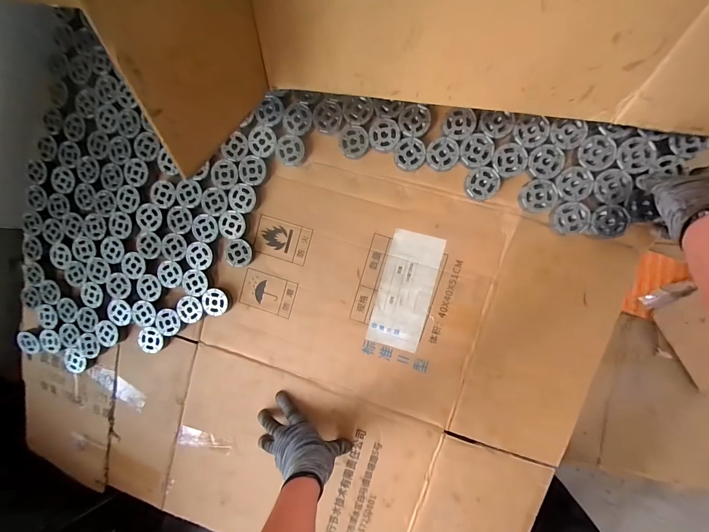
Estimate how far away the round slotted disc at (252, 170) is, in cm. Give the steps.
Edge pixels: (252, 155), (252, 186)
Real size ≈ 5.6 cm
Size in pixels = 186 − 155 = 31 px
Focal length ≈ 320 px
Depth = focal length × real size ÷ size in pixels = 320 × 5.6 ÷ 31 = 57.8 cm
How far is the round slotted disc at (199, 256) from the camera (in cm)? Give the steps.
Edge pixels: (199, 241), (199, 270)
Real size ≈ 5.4 cm
Size in pixels = 270 − 241 = 29 px
Depth = focal length × real size ÷ size in pixels = 320 × 5.4 ÷ 29 = 59.6 cm
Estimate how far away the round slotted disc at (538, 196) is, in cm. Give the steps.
Edge pixels: (518, 196), (558, 196)
Real size ≈ 6.5 cm
Size in pixels = 558 − 518 = 40 px
Depth = focal length × real size ÷ size in pixels = 320 × 6.5 ÷ 40 = 52.0 cm
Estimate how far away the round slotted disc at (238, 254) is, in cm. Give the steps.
Edge pixels: (238, 238), (238, 267)
Real size ≈ 5.3 cm
Size in pixels = 267 − 238 = 29 px
Depth = focal length × real size ÷ size in pixels = 320 × 5.3 ÷ 29 = 58.5 cm
